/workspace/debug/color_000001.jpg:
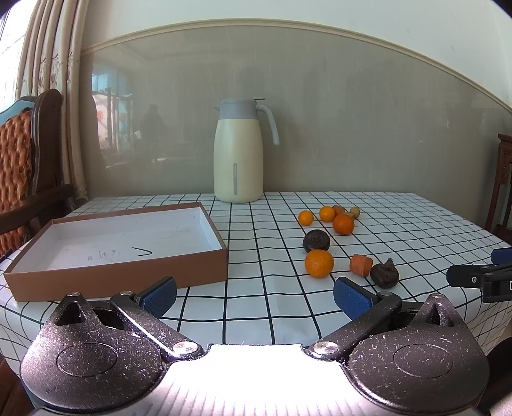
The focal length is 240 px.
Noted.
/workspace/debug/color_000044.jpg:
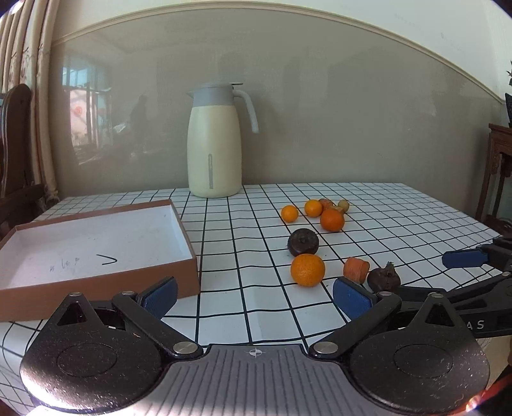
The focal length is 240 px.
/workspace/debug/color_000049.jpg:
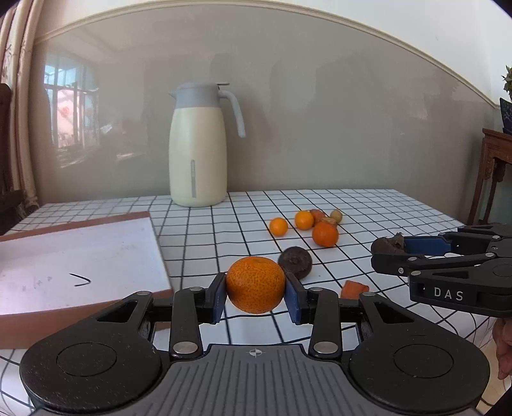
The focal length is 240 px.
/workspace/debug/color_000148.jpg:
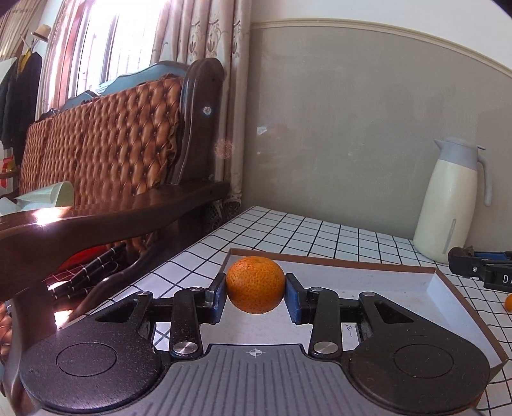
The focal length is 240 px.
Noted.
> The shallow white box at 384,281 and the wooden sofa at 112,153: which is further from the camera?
the wooden sofa
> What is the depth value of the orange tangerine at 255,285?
~4.9 in
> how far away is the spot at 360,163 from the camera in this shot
~22.0 in
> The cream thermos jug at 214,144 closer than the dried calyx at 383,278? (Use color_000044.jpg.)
no
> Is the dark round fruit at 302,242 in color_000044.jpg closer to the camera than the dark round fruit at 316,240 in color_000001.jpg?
yes
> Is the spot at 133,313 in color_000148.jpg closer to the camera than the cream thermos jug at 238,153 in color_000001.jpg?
yes
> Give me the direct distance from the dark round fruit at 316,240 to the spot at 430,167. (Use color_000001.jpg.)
~30.1 in
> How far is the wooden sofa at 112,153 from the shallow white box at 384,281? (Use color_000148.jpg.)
~28.6 in
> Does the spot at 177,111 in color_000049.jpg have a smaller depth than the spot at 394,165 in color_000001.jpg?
yes
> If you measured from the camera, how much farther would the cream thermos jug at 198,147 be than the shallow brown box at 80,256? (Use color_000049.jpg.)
~6.9 in
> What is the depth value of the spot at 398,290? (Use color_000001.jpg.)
~10.7 in
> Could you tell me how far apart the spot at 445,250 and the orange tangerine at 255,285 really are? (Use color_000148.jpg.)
~19.3 in
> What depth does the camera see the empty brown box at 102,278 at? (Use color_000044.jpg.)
~7.7 in
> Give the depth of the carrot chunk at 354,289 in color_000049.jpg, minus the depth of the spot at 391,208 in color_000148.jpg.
-12.7 in
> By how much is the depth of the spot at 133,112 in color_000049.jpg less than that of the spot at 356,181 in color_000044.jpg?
8.7 in
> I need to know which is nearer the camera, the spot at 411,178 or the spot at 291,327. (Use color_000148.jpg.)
the spot at 291,327
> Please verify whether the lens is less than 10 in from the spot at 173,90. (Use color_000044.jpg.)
no
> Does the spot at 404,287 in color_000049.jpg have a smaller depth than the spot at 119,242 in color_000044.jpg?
yes
